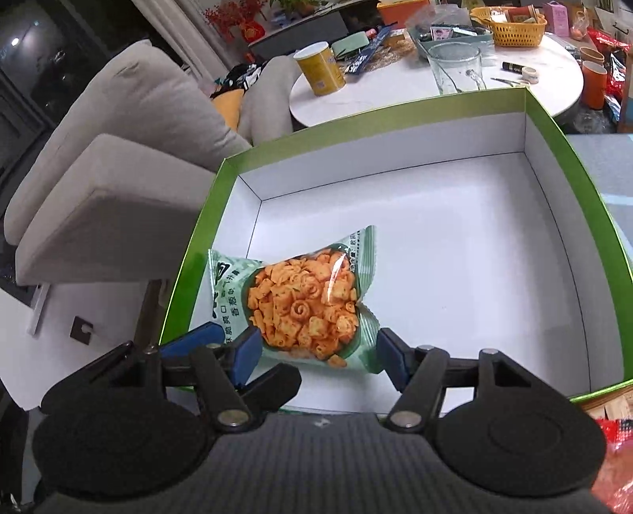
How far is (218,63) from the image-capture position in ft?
5.42

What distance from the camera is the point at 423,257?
0.20 meters

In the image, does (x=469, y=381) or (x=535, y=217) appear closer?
(x=469, y=381)

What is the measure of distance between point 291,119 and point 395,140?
0.50 m

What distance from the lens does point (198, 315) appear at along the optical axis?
0.21m

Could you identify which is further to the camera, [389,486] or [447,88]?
[447,88]

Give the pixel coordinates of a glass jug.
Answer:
[455, 66]

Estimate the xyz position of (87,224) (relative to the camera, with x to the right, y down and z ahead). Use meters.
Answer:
(-0.289, -0.047, 0.280)

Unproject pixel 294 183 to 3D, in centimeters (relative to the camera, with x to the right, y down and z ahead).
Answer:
(-2.5, -7.7, 27.8)

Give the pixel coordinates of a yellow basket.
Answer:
(510, 28)

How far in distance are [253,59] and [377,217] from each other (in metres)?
2.13

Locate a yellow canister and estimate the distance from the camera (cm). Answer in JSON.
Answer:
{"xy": [320, 68], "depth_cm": 55.3}

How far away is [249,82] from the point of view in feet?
3.58

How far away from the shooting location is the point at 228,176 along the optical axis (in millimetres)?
261

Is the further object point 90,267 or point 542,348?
point 90,267

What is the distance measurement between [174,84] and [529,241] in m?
0.43

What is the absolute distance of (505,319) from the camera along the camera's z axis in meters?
0.15

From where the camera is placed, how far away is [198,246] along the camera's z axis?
8.76 inches

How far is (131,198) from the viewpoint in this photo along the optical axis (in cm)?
27.3

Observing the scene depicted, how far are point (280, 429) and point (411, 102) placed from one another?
0.730 feet
